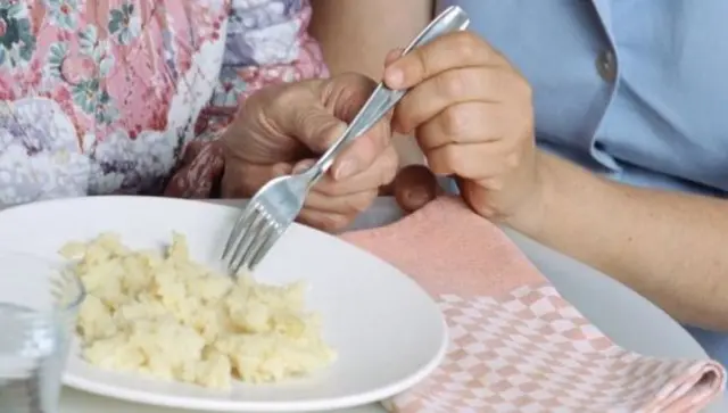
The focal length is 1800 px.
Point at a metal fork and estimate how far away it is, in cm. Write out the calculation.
Pixel: (297, 186)
Edge pixels: (226, 265), (461, 10)
Size in pixels = sqrt((461 - 226)^2 + (265 - 10)^2) = 347 px
True size: about 18.5 cm
Distance = focal length * true size / size in pixels = 1800 * 18.5 / 347 = 96.0 cm
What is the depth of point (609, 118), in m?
1.166
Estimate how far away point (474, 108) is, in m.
1.004
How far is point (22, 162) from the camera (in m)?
1.146
